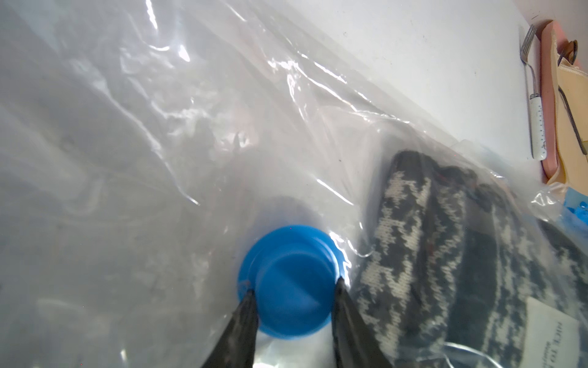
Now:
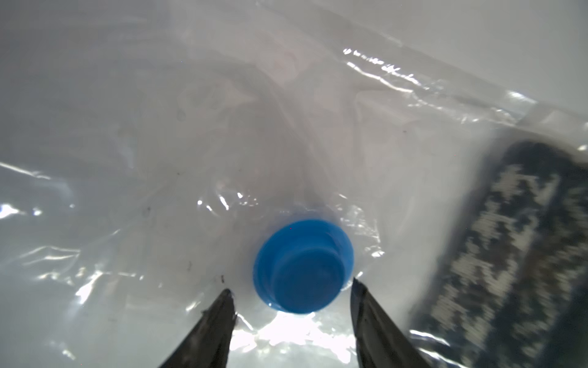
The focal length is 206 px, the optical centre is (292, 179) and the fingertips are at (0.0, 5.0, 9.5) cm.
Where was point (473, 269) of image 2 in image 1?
[379, 276]
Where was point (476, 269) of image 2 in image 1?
[381, 275]
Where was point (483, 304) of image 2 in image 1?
[390, 309]
